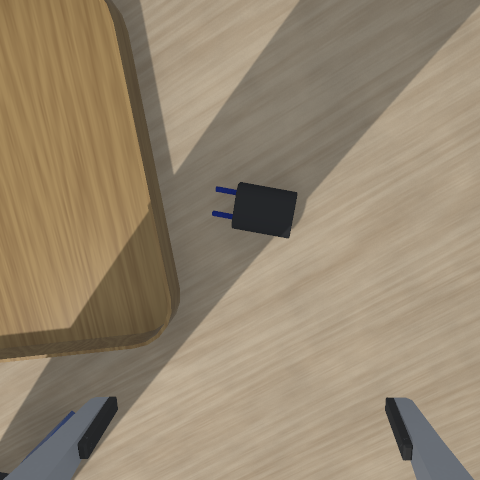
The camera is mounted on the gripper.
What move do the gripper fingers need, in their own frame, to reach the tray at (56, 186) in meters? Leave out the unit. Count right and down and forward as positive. (-0.173, -0.032, 0.225)
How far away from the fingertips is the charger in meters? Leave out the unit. 0.201
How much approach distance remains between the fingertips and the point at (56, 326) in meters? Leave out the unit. 0.223
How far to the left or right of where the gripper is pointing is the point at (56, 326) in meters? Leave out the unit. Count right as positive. -0.188
